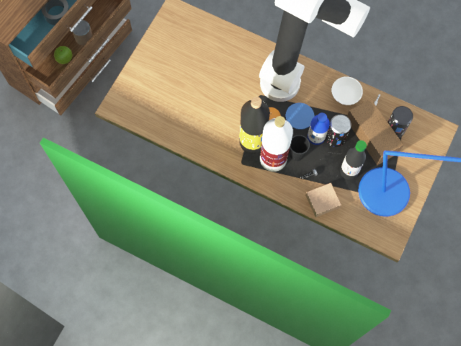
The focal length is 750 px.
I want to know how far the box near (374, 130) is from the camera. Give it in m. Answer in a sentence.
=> The z-distance from the camera to the box near (374, 130) is 2.39 m.
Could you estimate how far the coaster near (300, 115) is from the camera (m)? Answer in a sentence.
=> The z-distance from the camera to the coaster near (300, 115) is 2.49 m.
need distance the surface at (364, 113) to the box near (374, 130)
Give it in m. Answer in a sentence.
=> The distance from the surface at (364, 113) to the box near (374, 130) is 0.07 m.
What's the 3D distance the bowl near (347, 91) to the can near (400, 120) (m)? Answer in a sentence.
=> The distance separating the bowl near (347, 91) and the can near (400, 120) is roughly 0.24 m.
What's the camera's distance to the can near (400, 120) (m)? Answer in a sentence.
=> The photo places the can near (400, 120) at a depth of 2.36 m.
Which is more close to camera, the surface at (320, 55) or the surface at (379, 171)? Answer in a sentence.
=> Between the surface at (320, 55) and the surface at (379, 171), the one more in the foreground is the surface at (379, 171).
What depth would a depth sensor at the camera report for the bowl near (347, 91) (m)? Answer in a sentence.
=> The camera is separated from the bowl near (347, 91) by 2.52 m.
